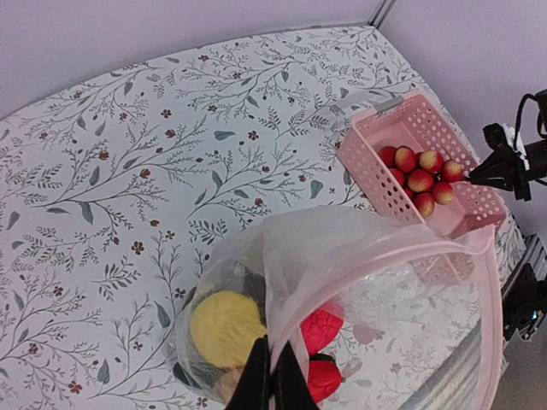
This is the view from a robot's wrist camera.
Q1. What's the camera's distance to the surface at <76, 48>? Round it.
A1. 36 centimetres

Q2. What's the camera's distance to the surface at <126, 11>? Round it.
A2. 36 centimetres

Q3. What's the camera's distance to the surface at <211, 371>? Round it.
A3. 25 centimetres

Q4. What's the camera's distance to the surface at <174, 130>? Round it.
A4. 42 centimetres

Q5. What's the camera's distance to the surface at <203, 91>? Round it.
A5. 46 centimetres

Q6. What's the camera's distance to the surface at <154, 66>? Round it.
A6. 46 centimetres

